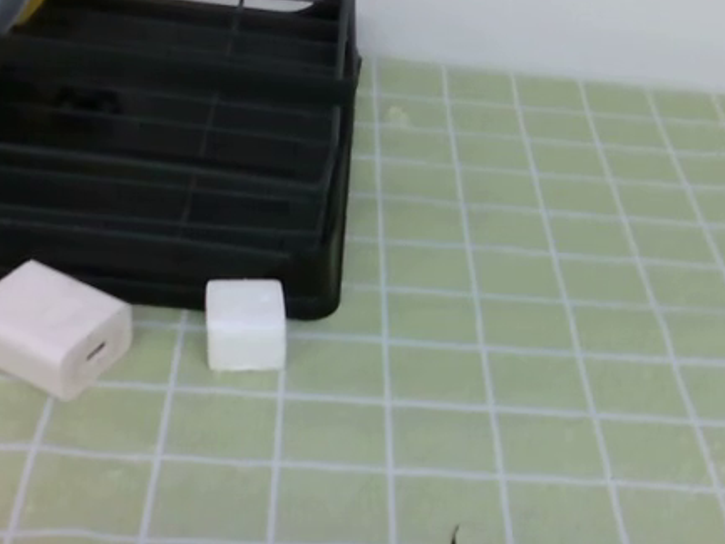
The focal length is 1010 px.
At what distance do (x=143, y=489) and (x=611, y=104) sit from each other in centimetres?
44.6

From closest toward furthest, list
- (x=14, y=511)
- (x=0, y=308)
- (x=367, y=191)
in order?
(x=14, y=511) < (x=0, y=308) < (x=367, y=191)

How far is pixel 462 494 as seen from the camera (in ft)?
1.40

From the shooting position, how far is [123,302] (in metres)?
0.45

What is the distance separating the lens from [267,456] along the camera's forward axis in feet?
1.41

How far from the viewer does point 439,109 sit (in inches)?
26.36

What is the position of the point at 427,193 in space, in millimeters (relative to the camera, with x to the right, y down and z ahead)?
(38, -46, 594)

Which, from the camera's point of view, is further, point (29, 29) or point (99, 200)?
point (29, 29)

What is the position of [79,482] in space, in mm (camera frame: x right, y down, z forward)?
(-112, 84, 406)

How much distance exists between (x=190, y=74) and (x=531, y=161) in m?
0.28

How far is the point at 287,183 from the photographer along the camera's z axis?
54.0 cm

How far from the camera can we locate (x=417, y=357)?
488 mm

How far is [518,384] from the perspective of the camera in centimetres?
48.3

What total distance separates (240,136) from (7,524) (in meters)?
0.27

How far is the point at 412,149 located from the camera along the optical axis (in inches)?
24.74

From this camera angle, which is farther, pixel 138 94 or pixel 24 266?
pixel 138 94

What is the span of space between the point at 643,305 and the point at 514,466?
0.480 ft

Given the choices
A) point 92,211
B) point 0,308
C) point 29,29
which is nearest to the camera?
point 0,308

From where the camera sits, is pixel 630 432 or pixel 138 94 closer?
pixel 630 432

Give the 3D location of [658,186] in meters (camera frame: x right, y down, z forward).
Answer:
(0.186, -0.054, 0.636)

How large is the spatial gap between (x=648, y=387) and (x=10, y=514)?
29.5 centimetres

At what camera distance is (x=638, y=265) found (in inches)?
22.40

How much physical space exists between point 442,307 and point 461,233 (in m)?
0.07
